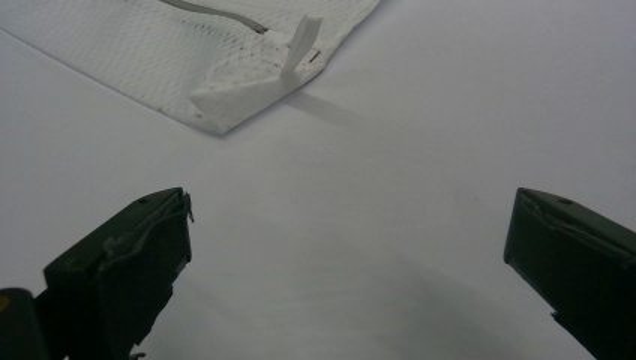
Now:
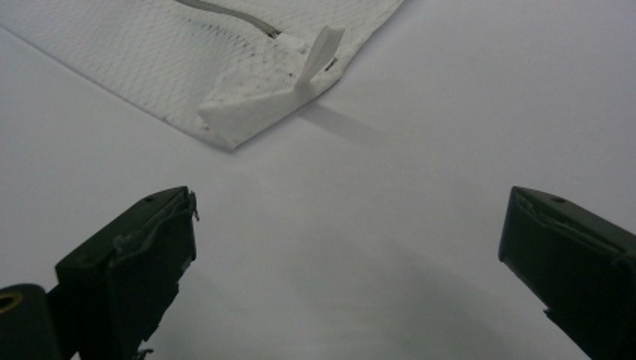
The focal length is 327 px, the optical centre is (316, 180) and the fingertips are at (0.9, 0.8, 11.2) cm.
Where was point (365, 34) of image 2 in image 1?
[347, 29]
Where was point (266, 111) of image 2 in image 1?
[254, 98]
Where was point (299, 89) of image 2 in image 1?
[284, 77]
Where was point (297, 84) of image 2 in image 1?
[282, 73]
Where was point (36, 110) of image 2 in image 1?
[39, 106]
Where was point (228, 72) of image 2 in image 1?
[219, 64]
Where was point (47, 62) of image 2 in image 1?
[49, 62]
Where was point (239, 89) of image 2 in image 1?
[228, 77]
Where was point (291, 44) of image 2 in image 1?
[278, 39]
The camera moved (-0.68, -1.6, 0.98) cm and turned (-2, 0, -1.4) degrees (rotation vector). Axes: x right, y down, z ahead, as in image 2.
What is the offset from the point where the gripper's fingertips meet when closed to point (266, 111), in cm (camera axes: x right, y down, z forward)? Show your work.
In image 1: (254, 98)
Lens distortion: small
Without the rotation = (254, 98) rotated by (2, 0, 1.4) degrees = (256, 84)
Disparity in y = 84 - 111 = -27 px
Pixels from centre = 84 - 180 = -96 px
Depth = (focal length × move down - pixels from centre × move ahead) / disparity = (327 × (-1.6) - (-96) × 0.98) / (-27) = (-523.2 - (-94.08)) / (-27) = -429.12 / (-27) = 15.9 cm
Right of the camera = (x - centre x) × depth / focal length = (266 - 316) × 15.9 / 327 = -2.4 cm
Down from the camera = (y - centre y) × depth / focal length = (111 - 180) × 15.9 / 327 = -3.4 cm
Offset = (right, down, depth) - fingertips = (-2.4, -3.4, 15.9) - (0.9, 0.8, 11.2) = (-3.3, -4.2, 4.7) cm
Between the fingers? no
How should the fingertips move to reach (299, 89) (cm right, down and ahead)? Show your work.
In image 1: (284, 77)
Lens distortion: small
Without the rotation = (284, 77) rotated by (2, 0, 1.4) degrees = (286, 64)
Disparity in y = 64 - 89 = -25 px
Pixels from centre = 64 - 180 = -116 px
Depth = (focal length × move down - pixels from centre × move ahead) / disparity = (327 × (-1.6) - (-116) × 0.98) / (-25) = (-523.2 - (-113.68)) / (-25) = -409.52 / (-25) = 16.4 cm
Right of the camera = (x - centre x) × depth / focal length = (299 - 316) × 16.4 / 327 = -0.9 cm
Down from the camera = (y - centre y) × depth / focal length = (89 - 180) × 16.4 / 327 = -4.6 cm
Offset = (right, down, depth) - fingertips = (-0.9, -4.6, 16.4) - (0.9, 0.8, 11.2) = (-1.8, -5.4, 5.2) cm
Between the fingers? no
